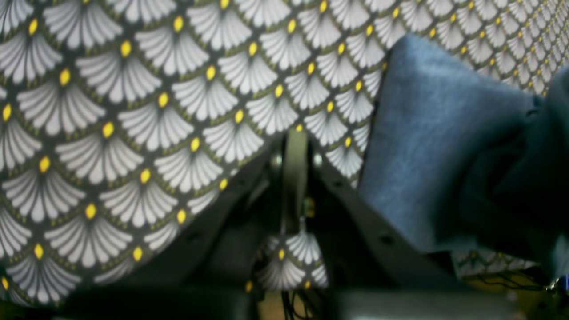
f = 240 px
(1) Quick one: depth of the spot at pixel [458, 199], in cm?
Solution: ~16.6 cm
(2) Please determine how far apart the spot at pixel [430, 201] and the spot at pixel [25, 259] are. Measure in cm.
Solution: ~22.0 cm
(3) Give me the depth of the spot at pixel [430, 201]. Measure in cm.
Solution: ~16.1 cm
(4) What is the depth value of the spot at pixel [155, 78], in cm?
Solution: ~12.1 cm
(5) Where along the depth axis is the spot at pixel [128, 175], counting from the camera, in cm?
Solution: ~11.9 cm
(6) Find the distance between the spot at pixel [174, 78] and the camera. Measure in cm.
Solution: ~12.4 cm
